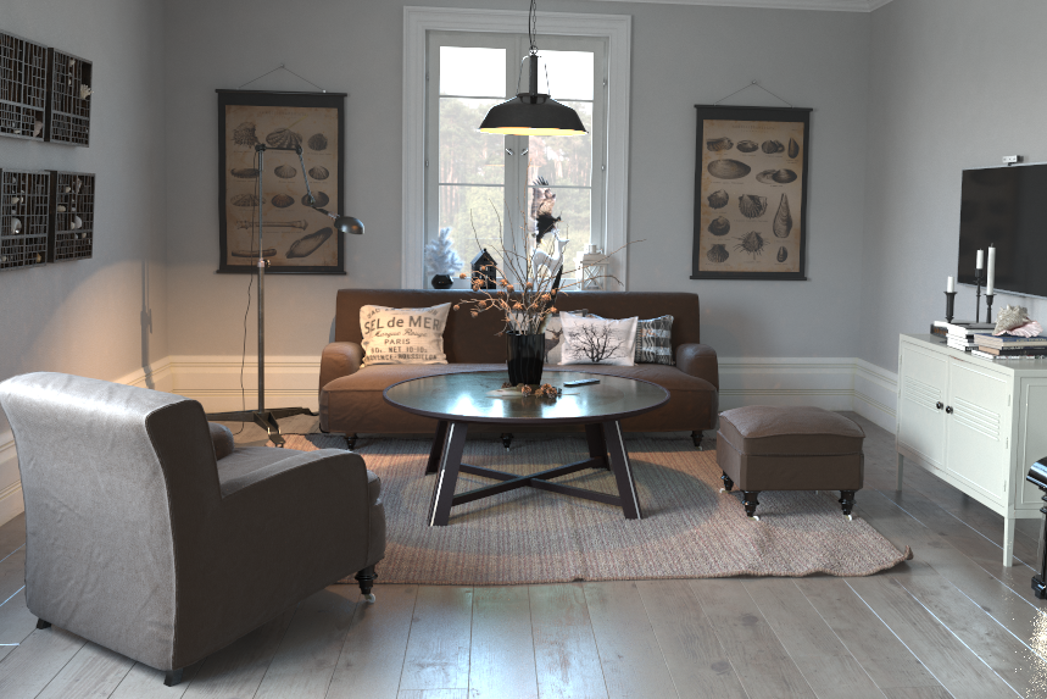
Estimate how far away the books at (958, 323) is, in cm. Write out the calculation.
Edge pixels: (932, 322), (992, 325)
Physical span: about 28.4 cm
Span in pixels = sqrt((992 - 932)^2 + (325 - 322)^2) = 60 px
Focal length: about 1080 px
Depth = focal length * physical span / span in pixels = 1080 * 28.4 / 60 = 511.2 cm
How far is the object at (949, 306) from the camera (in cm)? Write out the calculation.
Edge pixels: (952, 275), (945, 335)
Physical span: about 27.0 cm
Span in pixels = sqrt((952 - 945)^2 + (335 - 275)^2) = 60 px
Depth = focal length * physical span / span in pixels = 1080 * 27.0 / 60 = 486.0 cm
